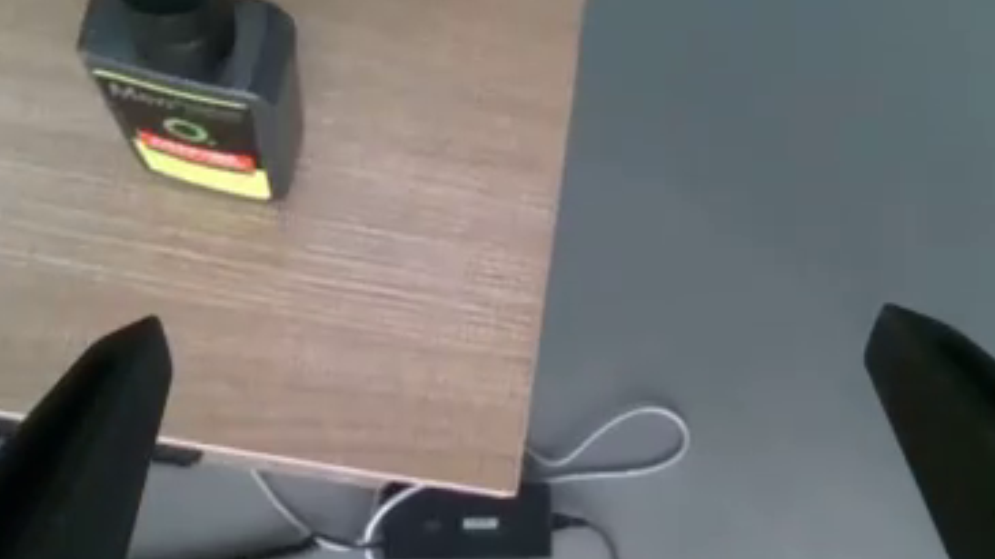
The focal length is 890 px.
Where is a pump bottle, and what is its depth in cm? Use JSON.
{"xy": [189, 77], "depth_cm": 27.4}
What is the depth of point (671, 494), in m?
1.14
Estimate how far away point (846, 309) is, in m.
1.19
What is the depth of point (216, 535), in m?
1.04
